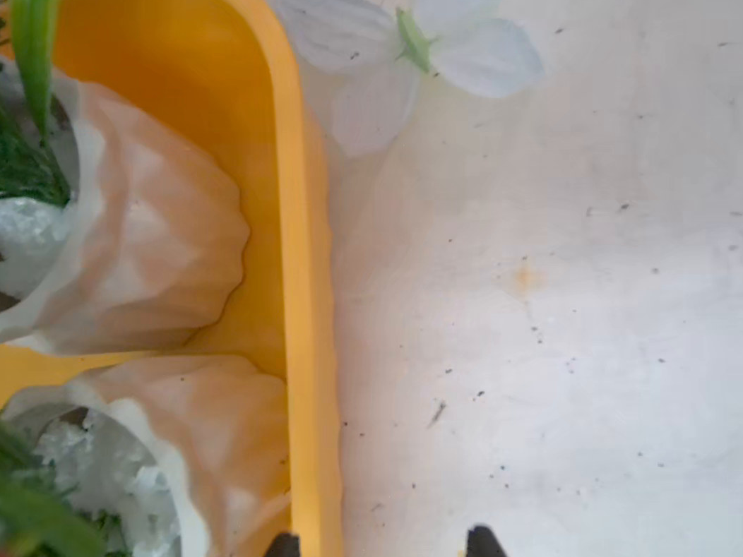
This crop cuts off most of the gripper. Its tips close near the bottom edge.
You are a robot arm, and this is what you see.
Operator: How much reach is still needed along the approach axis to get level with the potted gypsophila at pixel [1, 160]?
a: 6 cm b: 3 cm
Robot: a: 6 cm
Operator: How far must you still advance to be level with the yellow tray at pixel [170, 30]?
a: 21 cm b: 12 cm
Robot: b: 12 cm
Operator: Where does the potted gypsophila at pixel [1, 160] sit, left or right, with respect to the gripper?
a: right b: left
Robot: b: left
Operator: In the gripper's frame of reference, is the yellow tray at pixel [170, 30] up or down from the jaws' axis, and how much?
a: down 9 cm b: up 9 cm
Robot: b: up 9 cm
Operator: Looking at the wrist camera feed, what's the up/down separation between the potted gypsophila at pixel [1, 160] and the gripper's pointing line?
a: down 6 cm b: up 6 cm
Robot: b: up 6 cm
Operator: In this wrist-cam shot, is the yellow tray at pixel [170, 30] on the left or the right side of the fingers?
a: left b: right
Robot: a: left
